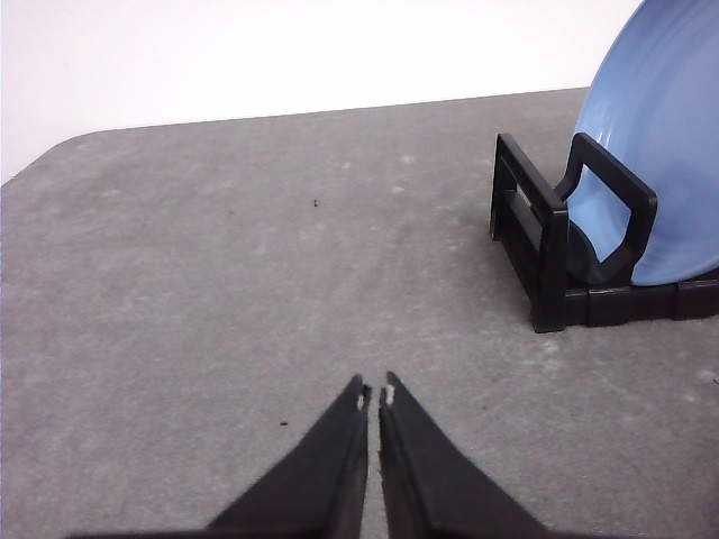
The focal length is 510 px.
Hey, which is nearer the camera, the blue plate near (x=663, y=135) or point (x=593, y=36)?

The blue plate near (x=663, y=135)

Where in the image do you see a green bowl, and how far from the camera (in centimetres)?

No green bowl in view, so I can't say.

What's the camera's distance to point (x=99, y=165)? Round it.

59 cm

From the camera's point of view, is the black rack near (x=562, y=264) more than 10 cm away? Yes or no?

Yes

